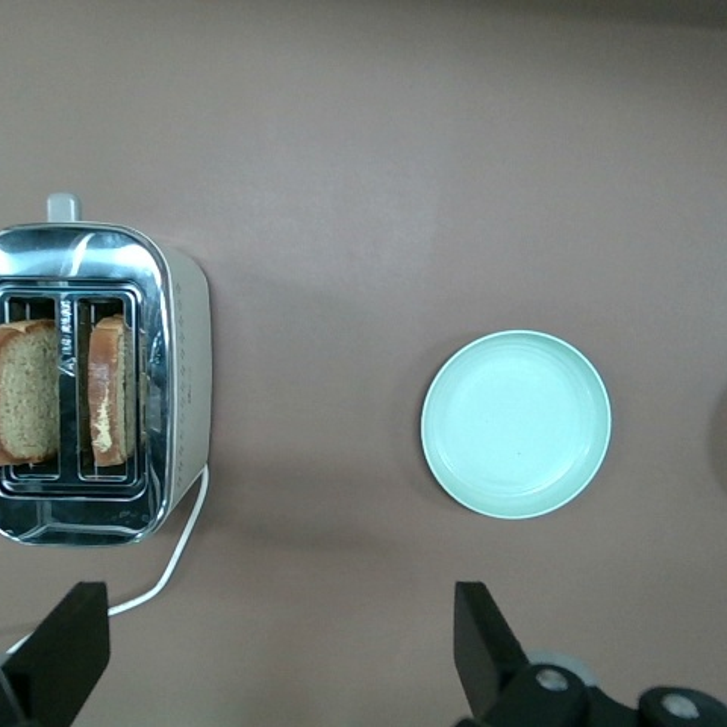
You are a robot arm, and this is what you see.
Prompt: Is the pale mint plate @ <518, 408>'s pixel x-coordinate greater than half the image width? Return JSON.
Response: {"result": "yes"}

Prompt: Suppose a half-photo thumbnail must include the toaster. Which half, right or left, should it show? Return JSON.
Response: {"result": "left"}

